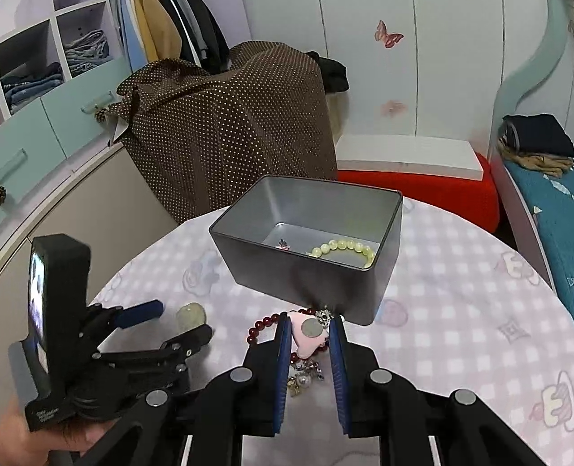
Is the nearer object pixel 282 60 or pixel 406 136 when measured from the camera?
pixel 282 60

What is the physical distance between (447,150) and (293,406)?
3.849 feet

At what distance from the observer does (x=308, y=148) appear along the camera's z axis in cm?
86.0

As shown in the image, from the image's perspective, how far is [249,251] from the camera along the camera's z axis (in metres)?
0.216

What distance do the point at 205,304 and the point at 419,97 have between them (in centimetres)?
122.6

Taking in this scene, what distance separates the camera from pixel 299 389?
0.177 meters

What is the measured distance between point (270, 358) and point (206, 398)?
2.7 centimetres

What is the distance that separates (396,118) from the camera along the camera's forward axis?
1.150 meters

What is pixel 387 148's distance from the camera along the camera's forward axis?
1.090 meters

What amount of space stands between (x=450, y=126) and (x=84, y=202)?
145.2 centimetres

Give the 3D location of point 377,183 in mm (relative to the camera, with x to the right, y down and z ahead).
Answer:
(350, -196, 1035)

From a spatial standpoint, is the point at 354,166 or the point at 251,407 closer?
the point at 251,407

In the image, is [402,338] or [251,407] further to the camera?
[402,338]

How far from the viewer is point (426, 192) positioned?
3.167ft

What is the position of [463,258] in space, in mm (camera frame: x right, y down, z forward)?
(169, 22, 228)

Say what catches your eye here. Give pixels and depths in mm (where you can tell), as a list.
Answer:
- pink charm (305, 337): 125 mm
- small charm (282, 244)
- pale checked cloth (466, 321): 180 mm
- red bracelet (263, 324)
- pendant (190, 317): 242 mm
- brown dotted cover (228, 133): 614 mm

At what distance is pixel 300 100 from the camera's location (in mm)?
768

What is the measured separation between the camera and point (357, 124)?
124.6 centimetres
